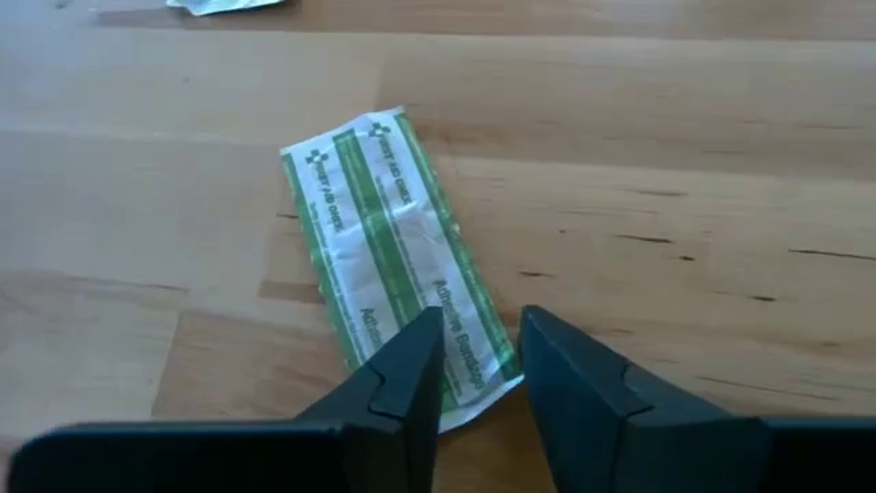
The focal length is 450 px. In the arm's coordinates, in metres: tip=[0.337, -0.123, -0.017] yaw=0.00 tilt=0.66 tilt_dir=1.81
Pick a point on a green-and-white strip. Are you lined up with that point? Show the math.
Green-and-white strip: pixel (397, 260)
Spot straight below the gripper: (488, 322)
Error right in the image ≈ -0.023 m
Error up in the image ≈ 0.016 m
Image right, in the arm's axes = (cos(yaw), sin(yaw)) = (cos(0.00), sin(0.00)) = (1.000, 0.000)
Image up, in the arm's axes = (-sin(yaw), cos(yaw)) = (0.000, 1.000)
Move = error right * image right + error up * image up = -0.023 * (1.000, 0.000) + 0.016 * (0.000, 1.000) = (-0.023, 0.016) m
Goal = tip + move = (0.337, -0.123) + (-0.023, 0.016) = (0.314, -0.107) m
Distance to move = sqrt((-0.023)^2 + 0.016^2) = 0.028 m
Lined up (within 0.02 m)? 0.028 >= 0.02, so no
